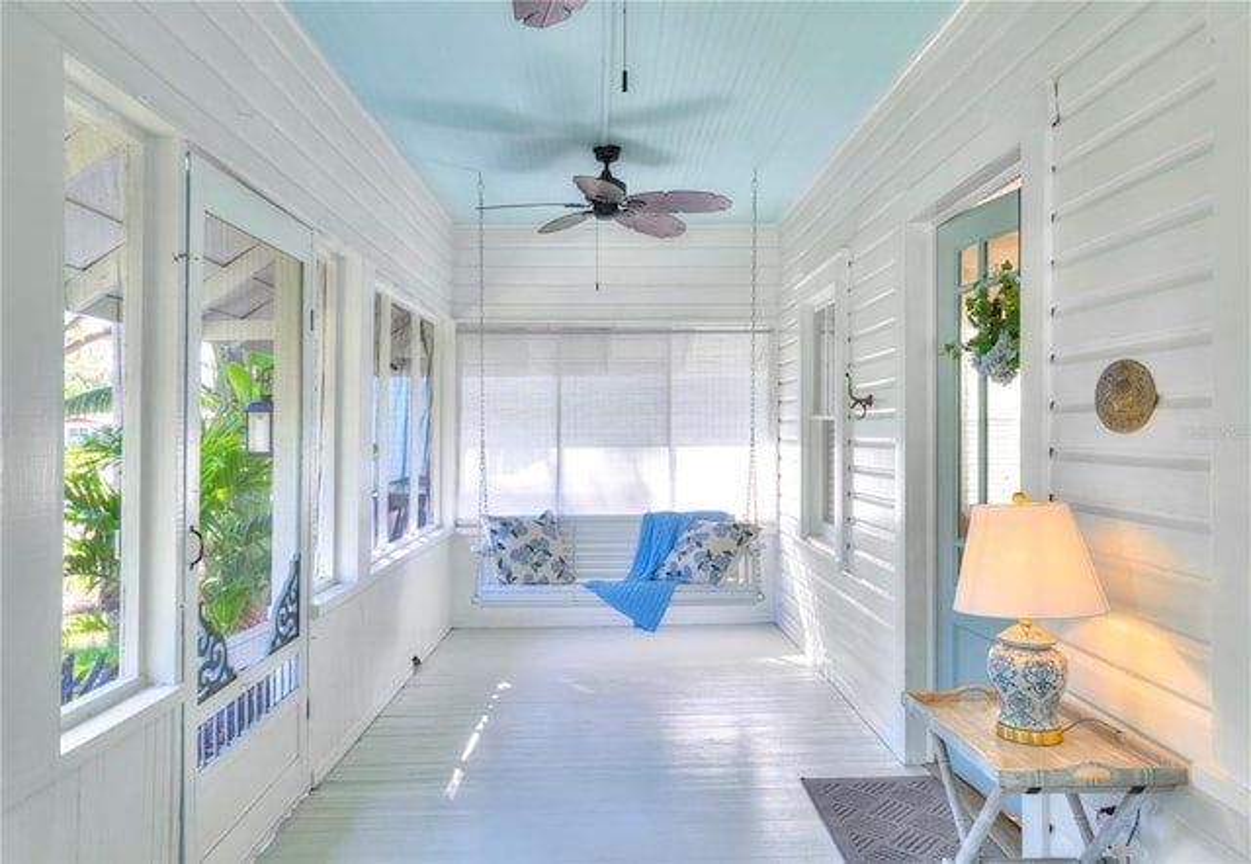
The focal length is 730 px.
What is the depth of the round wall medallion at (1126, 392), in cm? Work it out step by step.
Opposite edges: (1126, 358), (1126, 434)
True span ≈ 17.7 cm
Span in the image = 434 − 358 = 76 px
Distance from the camera = focal length × true span / span in the image = 730 × 17.7 / 76 = 170.0 cm
